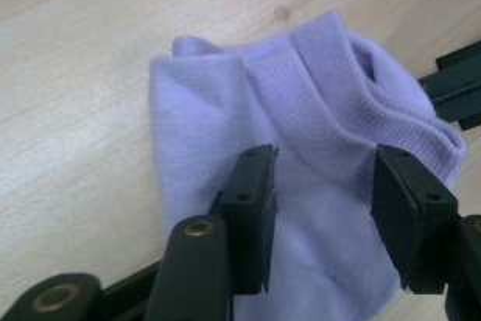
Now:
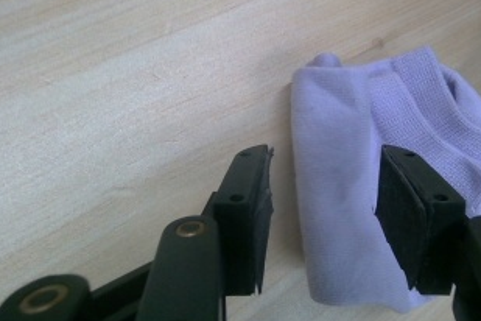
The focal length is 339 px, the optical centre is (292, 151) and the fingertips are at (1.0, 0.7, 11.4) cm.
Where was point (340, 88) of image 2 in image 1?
[200, 83]
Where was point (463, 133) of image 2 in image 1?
[377, 122]
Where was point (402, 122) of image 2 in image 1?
[299, 114]
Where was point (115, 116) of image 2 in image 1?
out of view
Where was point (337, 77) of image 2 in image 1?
[194, 69]
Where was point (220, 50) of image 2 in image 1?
[59, 44]
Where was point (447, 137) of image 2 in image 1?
[359, 129]
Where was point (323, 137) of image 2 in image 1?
[182, 150]
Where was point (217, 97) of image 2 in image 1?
[61, 105]
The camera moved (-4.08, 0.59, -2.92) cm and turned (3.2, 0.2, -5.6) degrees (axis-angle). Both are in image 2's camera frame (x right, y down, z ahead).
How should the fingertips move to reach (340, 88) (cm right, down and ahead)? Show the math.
Match in image 1: (200, 83)
Lens distortion: small
With the camera's turn undone = (200, 83) rotated by (-3.2, -0.2, 5.6) degrees = (206, 94)
Shift in x = 206 - 340 = -134 px
Pixels from centre = 206 - 292 = -86 px
Depth = (focal length * move right - pixels from centre * move ahead) / shift = (339 * (-4.08) - (-86) * (-2.92)) / (-134) = (-1383.12 - 251.12) / (-134) = -1634.24 / (-134) = 12.2 cm
Right of the camera = (x - centre x) * depth / focal length = (340 - 292) * 12.2 / 339 = 1.7 cm
Down from the camera = (y - centre y) * depth / focal length = (88 - 151) * 12.2 / 339 = -2.3 cm
From the fingertips = (right, down, depth) - fingertips = (1.7, -2.3, 12.2) - (1.0, 0.7, 11.4) = (0.7, -3.0, 0.8) cm
Between the fingers? no
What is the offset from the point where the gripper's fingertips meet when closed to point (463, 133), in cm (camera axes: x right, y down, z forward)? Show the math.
Match in image 1: (377, 122)
Lens distortion: small
With the camera's turn undone = (377, 122) rotated by (-3.2, -0.2, 5.6) degrees = (377, 149)
Shift in x = 377 - 463 = -86 px
Pixels from centre = 377 - 292 = 85 px
Depth = (focal length * move right - pixels from centre * move ahead) / shift = (339 * (-4.08) - 85 * (-2.92)) / (-86) = (-1383.12 - (-248.2)) / (-86) = -1134.92 / (-86) = 13.2 cm
Right of the camera = (x - centre x) * depth / focal length = (463 - 292) * 13.2 / 339 = 6.7 cm
Down from the camera = (y - centre y) * depth / focal length = (133 - 151) * 13.2 / 339 = -0.7 cm
From the fingertips = (right, down, depth) - fingertips = (6.7, -0.7, 13.2) - (1.0, 0.7, 11.4) = (5.7, -1.4, 1.8) cm
Between the fingers? no
